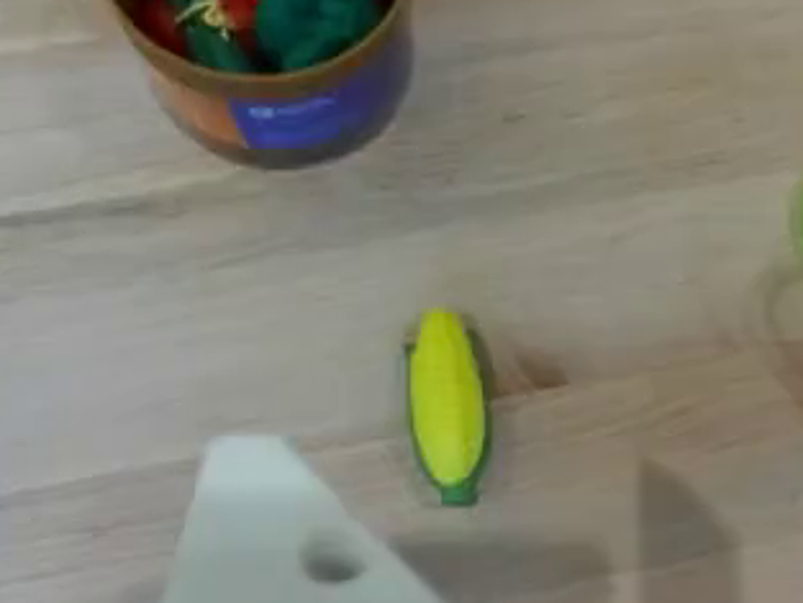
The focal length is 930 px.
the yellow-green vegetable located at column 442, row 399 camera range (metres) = 0.420
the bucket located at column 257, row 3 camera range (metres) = 0.431
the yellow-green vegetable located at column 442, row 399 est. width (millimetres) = 38
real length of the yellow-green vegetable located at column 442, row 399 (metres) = 0.088
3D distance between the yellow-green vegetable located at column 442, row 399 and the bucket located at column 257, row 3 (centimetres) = 20.1
